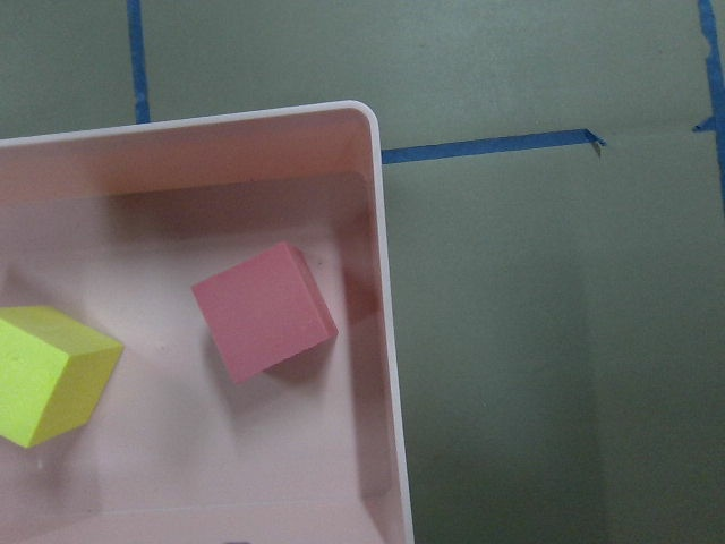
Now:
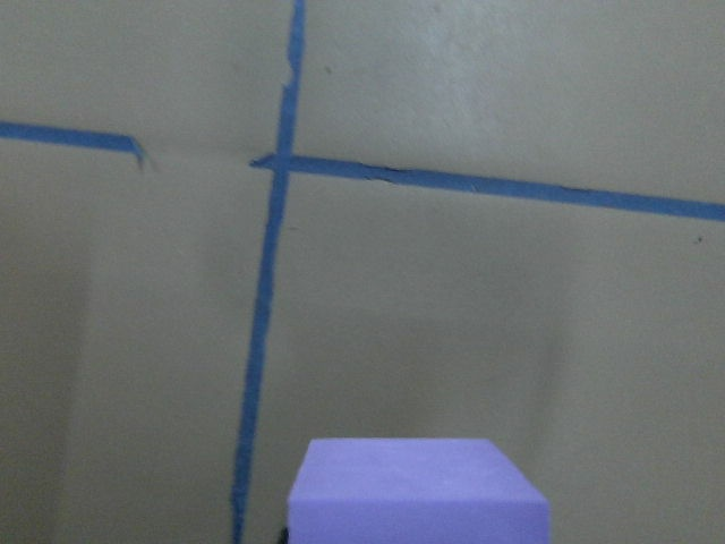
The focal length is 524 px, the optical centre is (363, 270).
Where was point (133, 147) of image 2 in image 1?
[589, 137]
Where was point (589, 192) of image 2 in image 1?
out of view
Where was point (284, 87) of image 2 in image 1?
[707, 60]
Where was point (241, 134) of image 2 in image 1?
[680, 107]
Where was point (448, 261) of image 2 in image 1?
out of view
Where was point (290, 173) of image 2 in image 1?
out of view
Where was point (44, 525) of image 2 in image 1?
[594, 464]
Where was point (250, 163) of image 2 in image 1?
[694, 129]
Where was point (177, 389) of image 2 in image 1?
[679, 330]
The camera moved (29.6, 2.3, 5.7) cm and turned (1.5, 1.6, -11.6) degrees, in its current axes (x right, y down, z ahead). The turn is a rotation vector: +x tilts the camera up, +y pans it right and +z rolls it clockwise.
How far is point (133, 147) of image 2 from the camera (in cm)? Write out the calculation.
Same point in image 1: (589, 137)
Lens distortion: small
With the camera's turn undone = (589, 137) rotated by (-1.5, -1.6, 11.6) degrees = (591, 199)
Parallax in x = 591 - 133 = 458 px
Pixels from centre = 591 - 363 = 228 px
Depth = (focal length * move right - pixels from centre * move ahead) / parallax = (524 * 29.6 - 228 * 5.7) / 458 = (15510.4 - 1299.6) / 458 = 14210.8 / 458 = 31.0 cm
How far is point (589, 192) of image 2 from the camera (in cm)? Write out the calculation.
Same point in image 1: out of view, so can't triangulate
Estimated depth ≈ 30.2 cm
